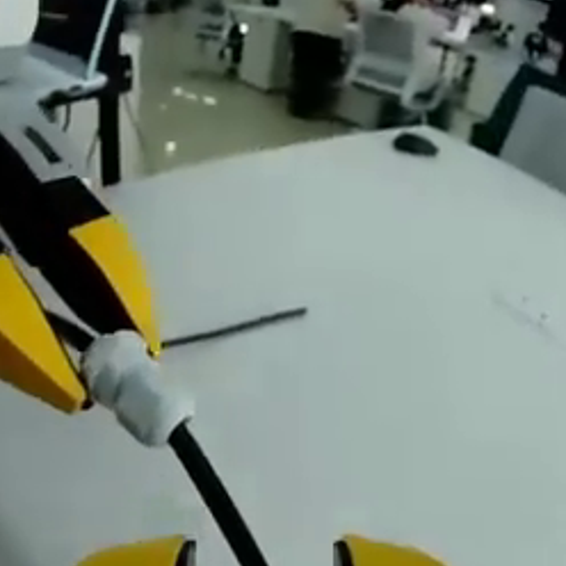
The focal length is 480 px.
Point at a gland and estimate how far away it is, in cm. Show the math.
Location: (135, 391)
Endpoints: (109, 409), (160, 367)
Apparent size = sqrt((160 - 109)^2 + (409 - 367)^2) = 66 px
Real size: about 1.7 cm
Depth = focal length * real size / apparent size = 480 * 1.7 / 66 = 12.4 cm
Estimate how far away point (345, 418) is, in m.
0.358
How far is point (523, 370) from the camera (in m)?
0.425
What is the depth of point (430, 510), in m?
0.299
